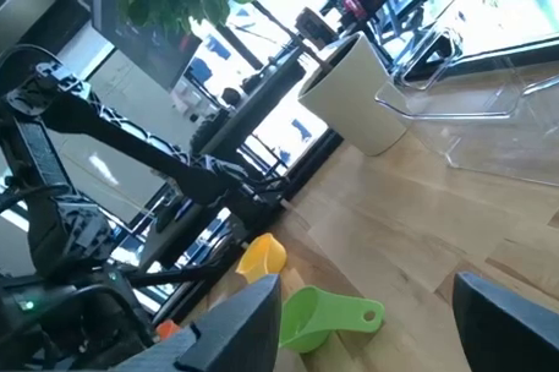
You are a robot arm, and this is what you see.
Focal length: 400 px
The approach-axis offset between the TCP and the yellow cup at <262, 261> is 39 centimetres.
The side-to-side move that centers the gripper on the yellow cup at <262, 261> is 11 centimetres left.
To grasp the green cup at <319, 311>, the jaws have to slide left.
